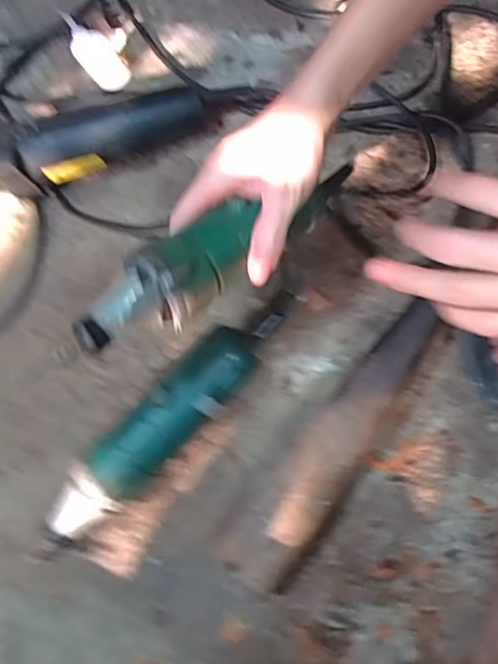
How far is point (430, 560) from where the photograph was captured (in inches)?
17.42

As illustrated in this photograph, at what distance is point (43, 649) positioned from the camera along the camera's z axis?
48.7 centimetres

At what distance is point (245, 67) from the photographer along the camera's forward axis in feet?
1.863

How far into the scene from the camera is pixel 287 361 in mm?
499

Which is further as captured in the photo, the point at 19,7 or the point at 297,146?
the point at 19,7

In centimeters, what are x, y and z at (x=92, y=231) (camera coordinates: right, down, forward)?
(-14.5, -10.6, 56.1)

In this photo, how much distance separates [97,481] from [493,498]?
11.84 inches

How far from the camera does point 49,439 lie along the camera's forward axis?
517mm

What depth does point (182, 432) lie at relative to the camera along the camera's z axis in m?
0.459

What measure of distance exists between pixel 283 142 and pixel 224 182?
0.048 metres

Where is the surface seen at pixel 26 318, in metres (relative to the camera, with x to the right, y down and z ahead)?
(-0.191, -0.023, 0.546)

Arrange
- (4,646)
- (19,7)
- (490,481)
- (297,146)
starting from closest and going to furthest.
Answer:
(297,146)
(490,481)
(4,646)
(19,7)

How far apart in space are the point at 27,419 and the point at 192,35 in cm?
42.1

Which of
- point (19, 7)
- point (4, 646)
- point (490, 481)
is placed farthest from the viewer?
point (19, 7)

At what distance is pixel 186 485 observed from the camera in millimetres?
488

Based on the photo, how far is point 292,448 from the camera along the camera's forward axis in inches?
19.12

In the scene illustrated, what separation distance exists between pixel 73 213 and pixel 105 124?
9.6cm

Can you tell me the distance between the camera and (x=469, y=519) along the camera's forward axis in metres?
0.437

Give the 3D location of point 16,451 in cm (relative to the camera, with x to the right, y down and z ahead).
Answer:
(-18.0, 8.6, 52.1)

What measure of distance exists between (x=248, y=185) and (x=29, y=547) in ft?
1.078

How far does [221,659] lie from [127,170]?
424 mm

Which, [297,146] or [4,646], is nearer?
[297,146]
